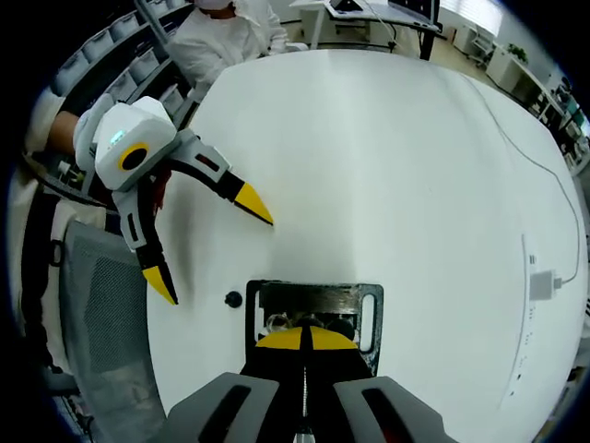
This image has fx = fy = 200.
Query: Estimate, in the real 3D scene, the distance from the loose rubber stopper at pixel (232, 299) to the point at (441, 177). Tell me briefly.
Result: Around 29cm.
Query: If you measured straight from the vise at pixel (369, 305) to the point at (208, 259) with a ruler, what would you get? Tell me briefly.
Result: Close to 18cm.
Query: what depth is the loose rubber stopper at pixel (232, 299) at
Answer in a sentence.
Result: Its depth is about 19cm.
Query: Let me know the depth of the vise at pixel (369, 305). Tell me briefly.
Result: 17cm or so.
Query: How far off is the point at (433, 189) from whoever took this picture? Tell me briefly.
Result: Looks like 19cm.
